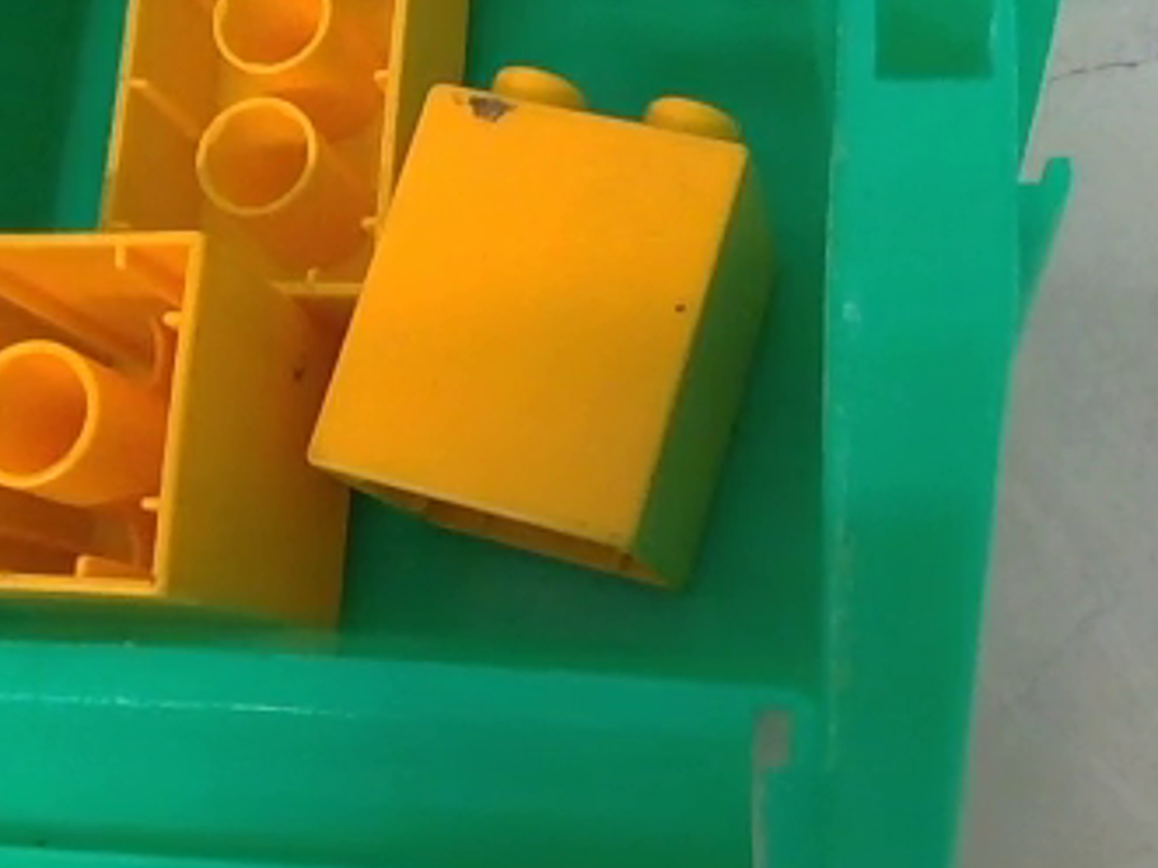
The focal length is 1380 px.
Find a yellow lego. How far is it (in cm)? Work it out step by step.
Position in the image: (82, 407)
Opposite edges: (82, 595), (106, 235)
Span in pixels = √((106 - 82)² + (595 - 235)²) = 361 px
Physical span ≈ 3.2 cm
Depth = focal length × physical span / span in pixels = 1380 × 3.2 / 361 = 12.2 cm
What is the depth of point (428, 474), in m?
0.123
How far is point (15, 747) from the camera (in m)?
0.118
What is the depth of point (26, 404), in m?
0.124
